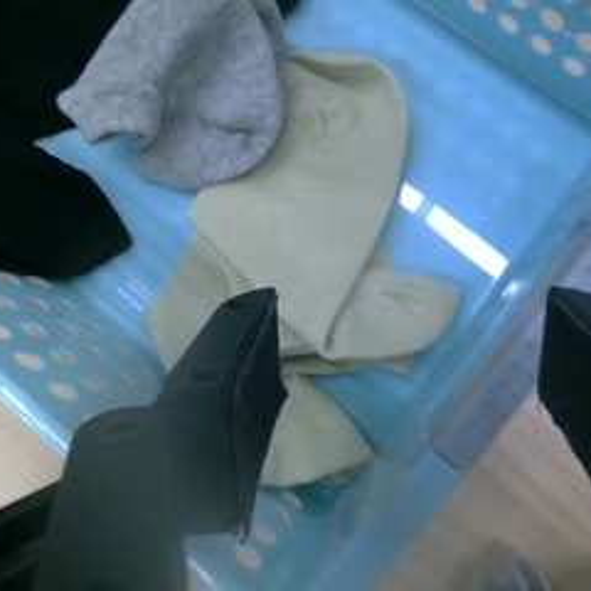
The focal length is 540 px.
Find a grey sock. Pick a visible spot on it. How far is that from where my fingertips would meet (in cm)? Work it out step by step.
Where the fingertips would meet: at (406, 326), depth ≈ 11.2 cm
Grey sock: at (178, 84), depth ≈ 21.1 cm
Forward = object depth - fingertip depth = 21.1 - 11.2 = 9.9 cm
Right of the fingertips ≈ -8.2 cm
Down from the fingertips ≈ -9.0 cm
Straight-line distance = √(forward² + right² + down²) = √(9.9² + (-8.2)² + (-9.0)²) = 15.7 cm
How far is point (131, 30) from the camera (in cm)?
20.0
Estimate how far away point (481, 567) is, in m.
0.21
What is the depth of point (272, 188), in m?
0.22
